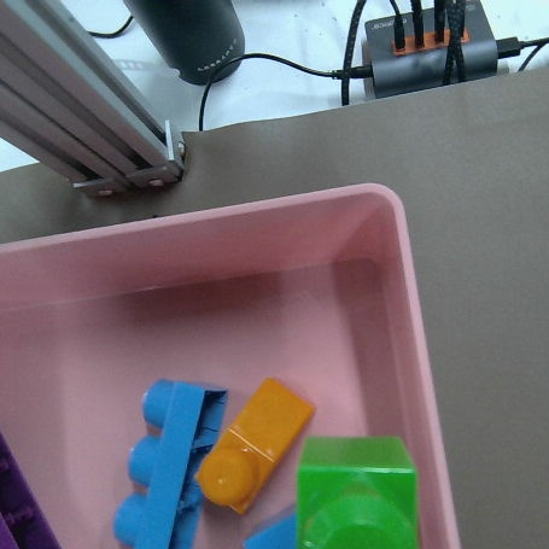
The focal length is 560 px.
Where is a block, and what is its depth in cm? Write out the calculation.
Position in the image: (262, 433)
Edge pixels: (213, 503), (290, 390)
Apparent span = sqrt((290 - 213)**2 + (503 - 390)**2) = 137 px
Real span ~ 7.4 cm
Depth = focal length * real span / apparent span = 560 * 7.4 / 137 = 30.2 cm
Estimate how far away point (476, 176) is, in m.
0.34
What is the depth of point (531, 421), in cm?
32.2
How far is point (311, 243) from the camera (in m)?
0.30
